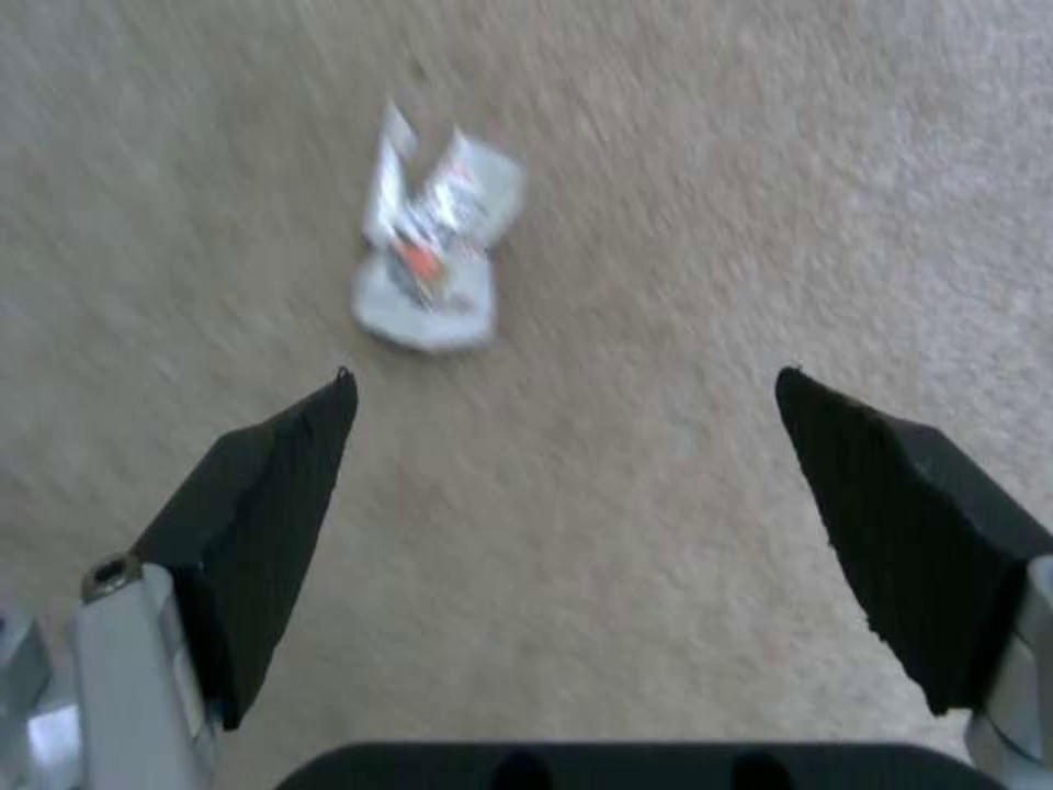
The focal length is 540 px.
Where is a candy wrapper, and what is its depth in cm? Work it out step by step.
Position in the image: (426, 297)
Edges: (364, 219), (492, 246)
Apparent size = √((492 − 364)² + (246 − 219)²) = 131 px
True size ≈ 6.5 cm
Depth = focal length × true size / apparent size = 540 × 6.5 / 131 = 26.8 cm
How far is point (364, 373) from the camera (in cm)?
25.9
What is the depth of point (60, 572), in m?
0.229
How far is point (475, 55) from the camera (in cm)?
28.9
